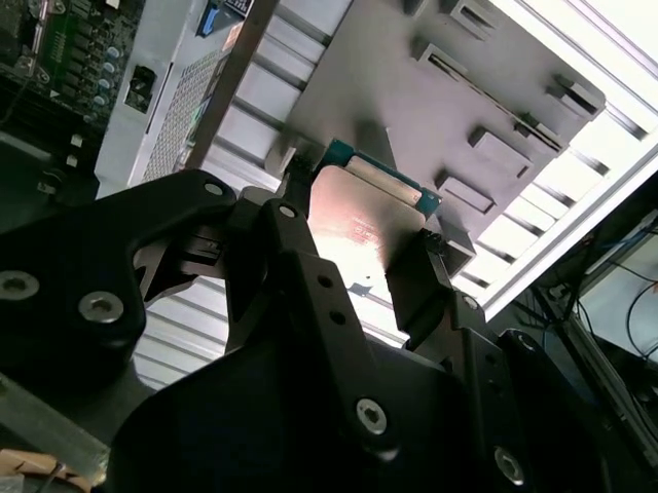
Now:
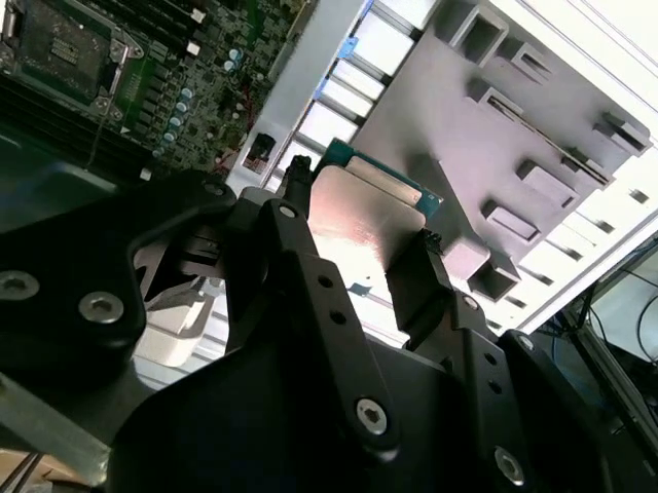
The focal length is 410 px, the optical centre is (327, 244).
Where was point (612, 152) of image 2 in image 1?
[566, 117]
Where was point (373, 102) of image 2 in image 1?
[314, 64]
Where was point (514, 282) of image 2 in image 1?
[469, 257]
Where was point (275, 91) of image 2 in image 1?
[145, 15]
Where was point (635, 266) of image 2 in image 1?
[624, 258]
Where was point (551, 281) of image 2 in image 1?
[514, 260]
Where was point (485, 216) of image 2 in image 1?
[437, 186]
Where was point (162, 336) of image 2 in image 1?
hidden
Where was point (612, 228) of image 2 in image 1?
[573, 202]
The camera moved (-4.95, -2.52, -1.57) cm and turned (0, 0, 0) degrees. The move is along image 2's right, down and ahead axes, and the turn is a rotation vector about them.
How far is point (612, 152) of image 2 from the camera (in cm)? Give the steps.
In image 1: (566, 117)
Lens distortion: small
Without the rotation = (566, 117) rotated by (0, 0, 0) degrees = (566, 117)
Disparity in x = 566 − 612 = -46 px
Pixels from centre = 566 − 327 = 239 px
Depth = (focal length × move right − pixels from centre × move ahead) / disparity = (410 × (-4.95) − 239 × (-1.57)) / (-46) = (-2029.5 − (-375.23)) / (-46) = -1654.27 / (-46) = 36.0 cm
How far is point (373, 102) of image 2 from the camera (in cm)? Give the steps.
In image 1: (314, 64)
Lens distortion: small
Without the rotation = (314, 64) rotated by (0, 0, 0) degrees = (314, 64)
Disparity in x = 314 − 373 = -59 px
Pixels from centre = 314 − 327 = -13 px
Depth = (focal length × move right − pixels from centre × move ahead) / disparity = (410 × (-4.95) − (-13) × (-1.57)) / (-59) = (-2029.5 − 20.41) / (-59) = -2049.91 / (-59) = 34.7 cm
